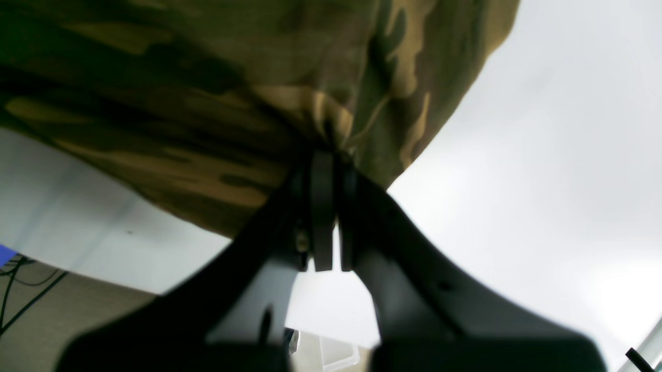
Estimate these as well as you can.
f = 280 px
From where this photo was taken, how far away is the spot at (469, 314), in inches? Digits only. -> 2.0
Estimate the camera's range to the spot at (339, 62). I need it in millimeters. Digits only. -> 119
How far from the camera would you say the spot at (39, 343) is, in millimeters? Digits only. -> 1006
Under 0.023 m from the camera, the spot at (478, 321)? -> no
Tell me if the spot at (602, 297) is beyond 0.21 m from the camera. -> yes
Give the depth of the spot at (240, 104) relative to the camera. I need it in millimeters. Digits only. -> 120
